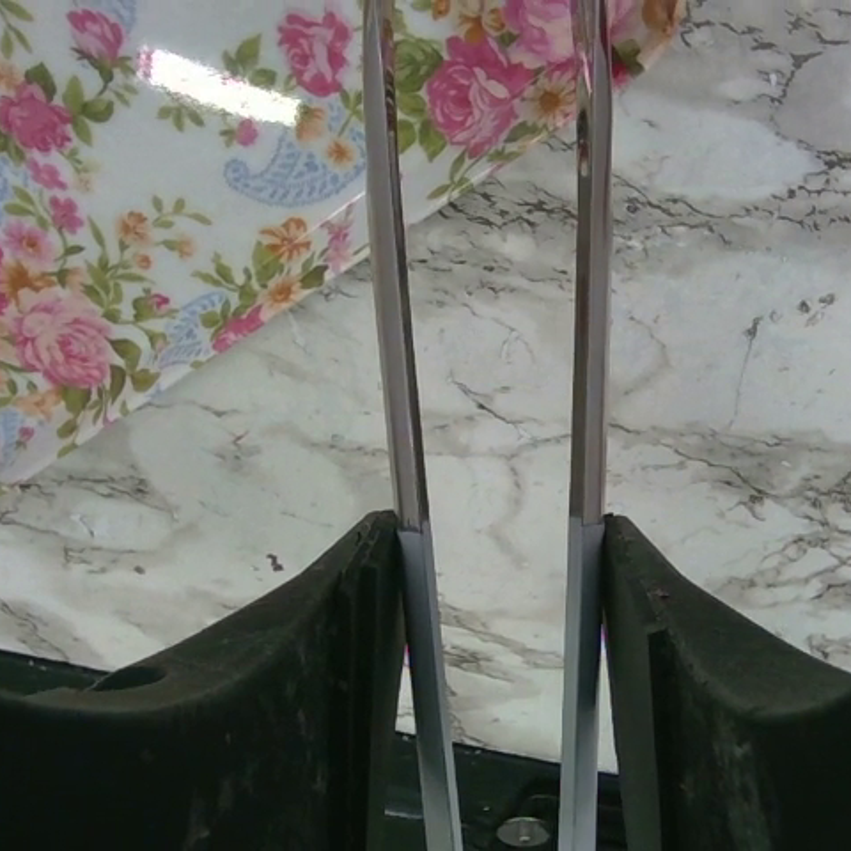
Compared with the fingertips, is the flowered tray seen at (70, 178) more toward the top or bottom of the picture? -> The flowered tray seen at (70, 178) is nearer the top of the picture than the fingertips.
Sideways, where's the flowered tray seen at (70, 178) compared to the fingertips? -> From here, 11.8 cm to the left.
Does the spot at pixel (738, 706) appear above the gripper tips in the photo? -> No.
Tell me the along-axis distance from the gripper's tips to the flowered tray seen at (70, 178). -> Around 10.2 cm to go.
